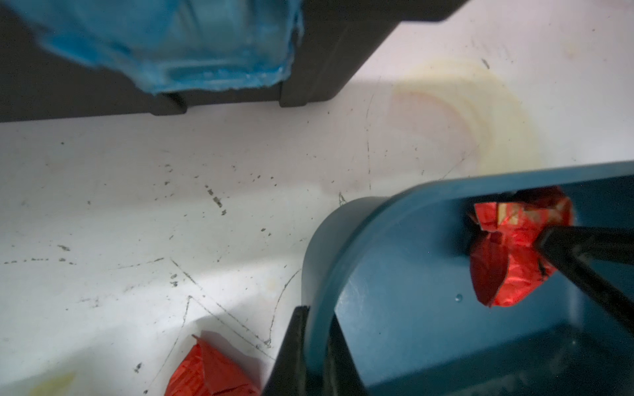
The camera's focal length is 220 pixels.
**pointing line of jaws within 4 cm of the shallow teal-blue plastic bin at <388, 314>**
No.

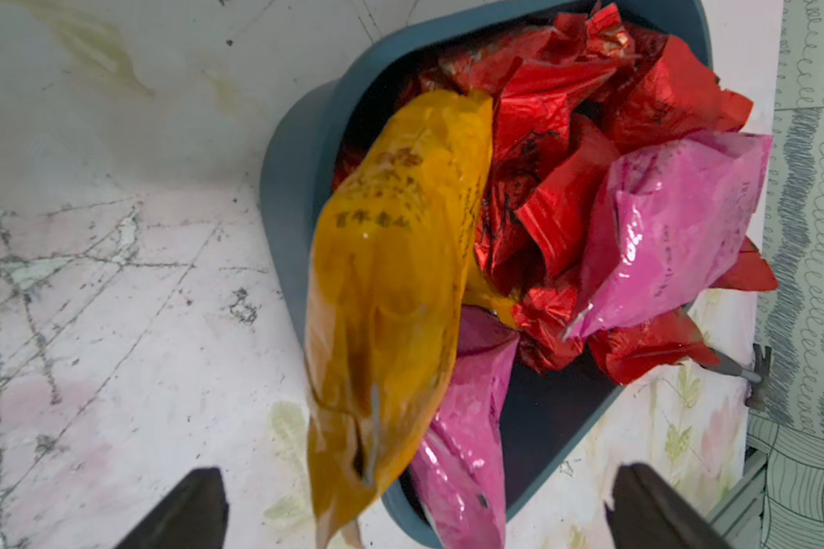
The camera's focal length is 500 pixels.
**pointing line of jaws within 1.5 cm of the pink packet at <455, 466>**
No.

